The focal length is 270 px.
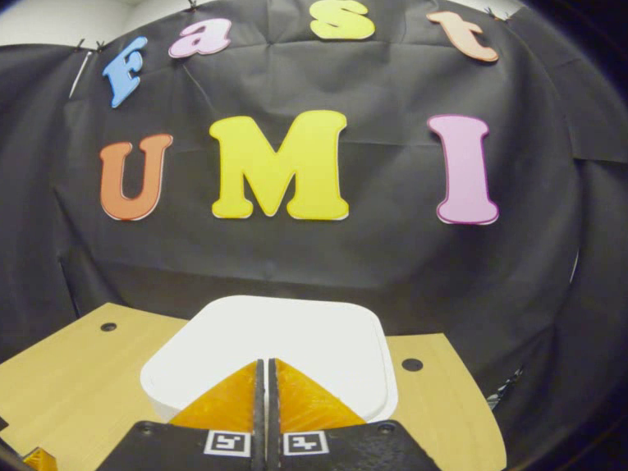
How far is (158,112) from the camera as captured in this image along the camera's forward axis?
61.8 cm

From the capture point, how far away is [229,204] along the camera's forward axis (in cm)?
64.8

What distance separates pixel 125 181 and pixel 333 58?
2.476 ft

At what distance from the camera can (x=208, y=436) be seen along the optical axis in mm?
55

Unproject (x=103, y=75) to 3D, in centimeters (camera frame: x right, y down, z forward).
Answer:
(-76.9, -74.9, 57.2)

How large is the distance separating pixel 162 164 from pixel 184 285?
0.415 m

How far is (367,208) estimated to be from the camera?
60.7 centimetres

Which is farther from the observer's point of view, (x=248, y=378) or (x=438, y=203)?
(x=438, y=203)

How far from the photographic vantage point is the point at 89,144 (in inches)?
25.01

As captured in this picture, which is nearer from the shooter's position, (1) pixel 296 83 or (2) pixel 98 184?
(1) pixel 296 83

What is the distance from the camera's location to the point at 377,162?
58.4 cm

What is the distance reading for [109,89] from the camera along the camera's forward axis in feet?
1.947

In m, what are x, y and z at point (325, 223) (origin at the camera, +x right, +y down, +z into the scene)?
(0.028, -0.033, 0.632)

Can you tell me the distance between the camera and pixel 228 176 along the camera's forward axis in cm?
63.4

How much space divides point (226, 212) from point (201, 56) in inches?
23.35

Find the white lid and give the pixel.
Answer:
(299,333)

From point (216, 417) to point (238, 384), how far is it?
0.033 metres

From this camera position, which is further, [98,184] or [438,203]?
[98,184]
